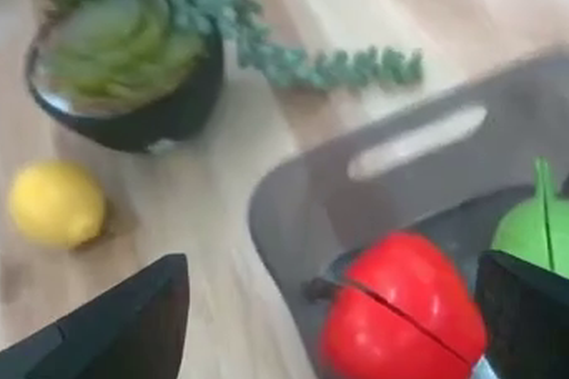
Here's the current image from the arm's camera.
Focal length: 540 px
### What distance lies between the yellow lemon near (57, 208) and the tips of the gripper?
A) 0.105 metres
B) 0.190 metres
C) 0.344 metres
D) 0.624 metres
B

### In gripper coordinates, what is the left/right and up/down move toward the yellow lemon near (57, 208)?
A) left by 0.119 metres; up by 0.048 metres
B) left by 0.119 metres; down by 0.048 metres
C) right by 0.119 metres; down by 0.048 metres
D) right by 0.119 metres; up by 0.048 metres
B

